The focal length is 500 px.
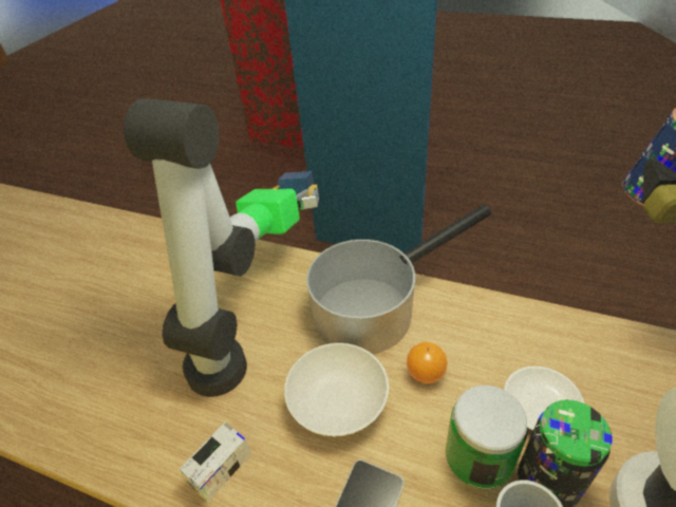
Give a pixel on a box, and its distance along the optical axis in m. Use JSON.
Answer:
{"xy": [216, 461], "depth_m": 0.630}

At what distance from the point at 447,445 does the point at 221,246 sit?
0.395 m

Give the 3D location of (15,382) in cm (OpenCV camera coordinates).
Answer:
(-51.3, 20.6, 79.2)

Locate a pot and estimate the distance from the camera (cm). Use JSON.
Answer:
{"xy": [371, 287], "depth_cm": 88.3}

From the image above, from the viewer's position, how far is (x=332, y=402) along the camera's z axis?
2.376ft

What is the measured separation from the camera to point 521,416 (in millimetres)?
580

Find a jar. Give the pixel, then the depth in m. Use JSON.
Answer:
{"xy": [485, 436], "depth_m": 0.565}

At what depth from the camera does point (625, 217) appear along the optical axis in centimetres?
236.8

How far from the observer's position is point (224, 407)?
73.6 cm

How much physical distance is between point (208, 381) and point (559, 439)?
0.468m

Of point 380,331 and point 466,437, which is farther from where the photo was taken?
point 380,331

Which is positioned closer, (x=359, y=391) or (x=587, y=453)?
(x=587, y=453)

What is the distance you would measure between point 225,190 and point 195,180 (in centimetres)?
222.3

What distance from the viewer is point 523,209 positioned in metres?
2.459

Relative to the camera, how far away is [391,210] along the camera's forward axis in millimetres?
2100

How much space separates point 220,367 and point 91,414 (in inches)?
8.11

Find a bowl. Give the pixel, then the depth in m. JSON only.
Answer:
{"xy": [336, 389], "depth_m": 0.740}

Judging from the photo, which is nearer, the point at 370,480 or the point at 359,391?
the point at 370,480

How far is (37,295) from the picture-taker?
0.932m

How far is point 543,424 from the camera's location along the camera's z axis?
542 millimetres

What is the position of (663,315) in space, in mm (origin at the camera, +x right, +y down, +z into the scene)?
(1267, 240, 1940)
